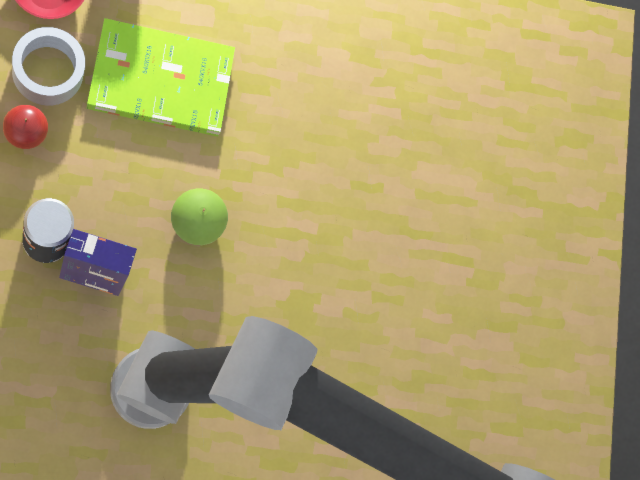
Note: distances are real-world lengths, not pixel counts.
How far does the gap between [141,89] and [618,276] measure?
782 millimetres

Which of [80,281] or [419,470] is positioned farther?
[80,281]

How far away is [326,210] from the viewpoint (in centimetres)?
204.6

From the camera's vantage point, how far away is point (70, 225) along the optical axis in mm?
1834

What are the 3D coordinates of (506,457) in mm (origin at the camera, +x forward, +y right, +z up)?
(2031, 275, -321)

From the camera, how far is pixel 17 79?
6.370 feet

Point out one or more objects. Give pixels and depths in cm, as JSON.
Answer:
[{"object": "box", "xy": [97, 262], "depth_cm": 178.8}]

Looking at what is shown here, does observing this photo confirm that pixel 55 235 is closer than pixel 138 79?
Yes

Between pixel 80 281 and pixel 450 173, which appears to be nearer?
pixel 80 281

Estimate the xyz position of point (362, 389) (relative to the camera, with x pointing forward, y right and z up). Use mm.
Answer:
(2003, 62, -217)

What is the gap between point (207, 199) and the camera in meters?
1.935

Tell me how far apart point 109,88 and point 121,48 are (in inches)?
2.51

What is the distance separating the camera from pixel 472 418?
2.031 meters

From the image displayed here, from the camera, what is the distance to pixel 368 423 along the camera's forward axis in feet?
4.823

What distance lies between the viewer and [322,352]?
6.565 ft

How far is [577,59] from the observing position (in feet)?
7.188

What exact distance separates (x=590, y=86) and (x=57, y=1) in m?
0.838

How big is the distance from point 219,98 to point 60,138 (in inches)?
9.34
